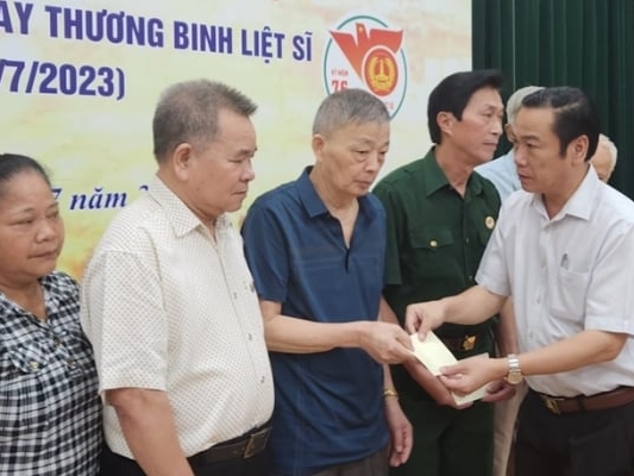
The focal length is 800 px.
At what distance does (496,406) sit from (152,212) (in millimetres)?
1824

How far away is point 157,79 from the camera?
2665 mm

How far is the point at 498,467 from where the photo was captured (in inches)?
114

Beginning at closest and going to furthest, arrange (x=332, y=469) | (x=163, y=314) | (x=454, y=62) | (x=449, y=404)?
(x=163, y=314)
(x=332, y=469)
(x=449, y=404)
(x=454, y=62)

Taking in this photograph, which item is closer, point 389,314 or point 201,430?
point 201,430

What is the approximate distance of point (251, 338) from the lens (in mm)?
1650

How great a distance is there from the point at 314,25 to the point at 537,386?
1.79 m

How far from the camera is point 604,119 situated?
216 inches

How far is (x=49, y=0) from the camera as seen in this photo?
7.78 ft

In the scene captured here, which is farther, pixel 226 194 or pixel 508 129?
pixel 508 129

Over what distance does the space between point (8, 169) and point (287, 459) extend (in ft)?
3.05

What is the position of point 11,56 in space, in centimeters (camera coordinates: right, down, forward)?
(-88, -52, 229)

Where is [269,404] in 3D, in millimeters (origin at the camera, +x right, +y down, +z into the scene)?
(-101, 352, 1695)

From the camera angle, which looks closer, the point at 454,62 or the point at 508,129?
the point at 508,129

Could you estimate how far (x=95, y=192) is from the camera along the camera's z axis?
8.33 feet

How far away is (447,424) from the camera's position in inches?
94.9

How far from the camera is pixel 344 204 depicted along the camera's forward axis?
6.61 ft

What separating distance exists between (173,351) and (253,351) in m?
0.20

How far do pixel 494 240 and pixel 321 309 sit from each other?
64 cm

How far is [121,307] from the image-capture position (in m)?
1.41

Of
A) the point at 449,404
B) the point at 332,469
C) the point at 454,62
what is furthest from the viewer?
the point at 454,62

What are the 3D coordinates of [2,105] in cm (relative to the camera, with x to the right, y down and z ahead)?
(-91, -38, 229)

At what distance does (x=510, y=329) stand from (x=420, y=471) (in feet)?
1.92
